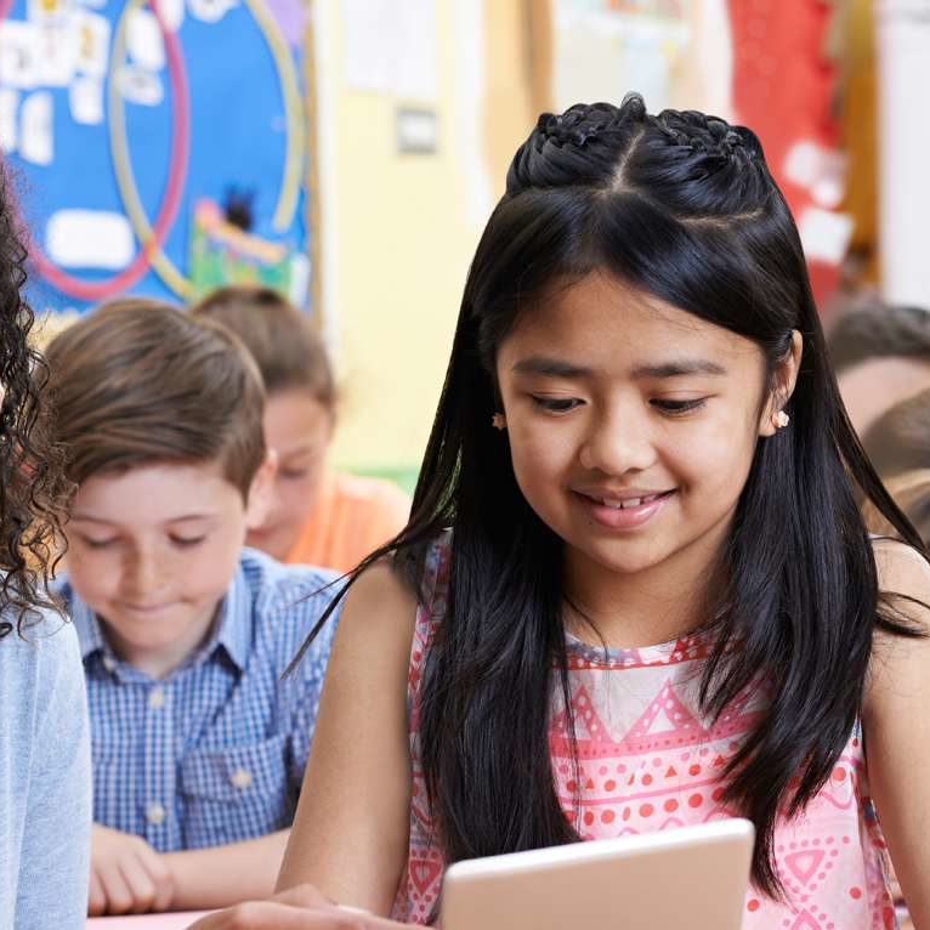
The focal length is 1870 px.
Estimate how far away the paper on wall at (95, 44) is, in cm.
348.8
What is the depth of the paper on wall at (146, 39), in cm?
358.4
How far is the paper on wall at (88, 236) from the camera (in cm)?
348.6
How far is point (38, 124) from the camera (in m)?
3.391
